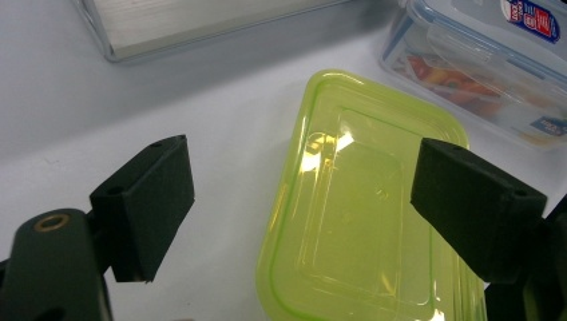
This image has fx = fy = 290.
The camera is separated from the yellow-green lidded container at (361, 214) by 19.8 cm.
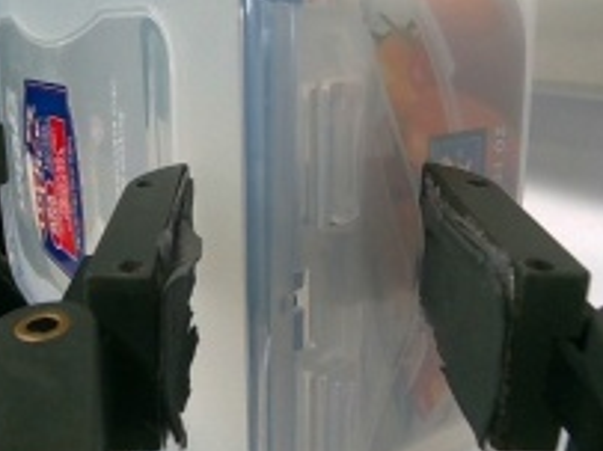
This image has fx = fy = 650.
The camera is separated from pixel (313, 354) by 9.7 cm.
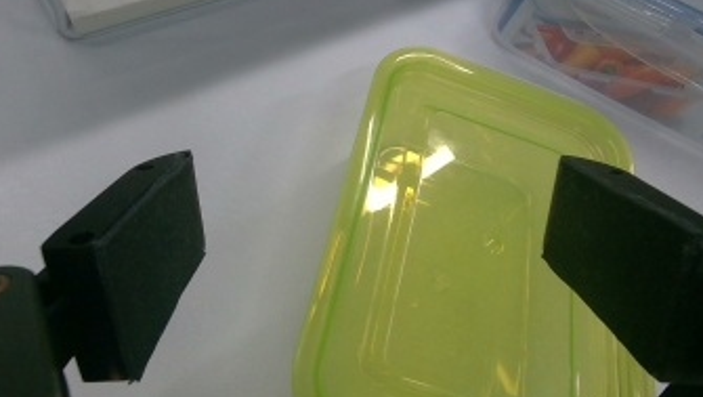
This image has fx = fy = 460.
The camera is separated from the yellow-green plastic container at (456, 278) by 19.7 cm.
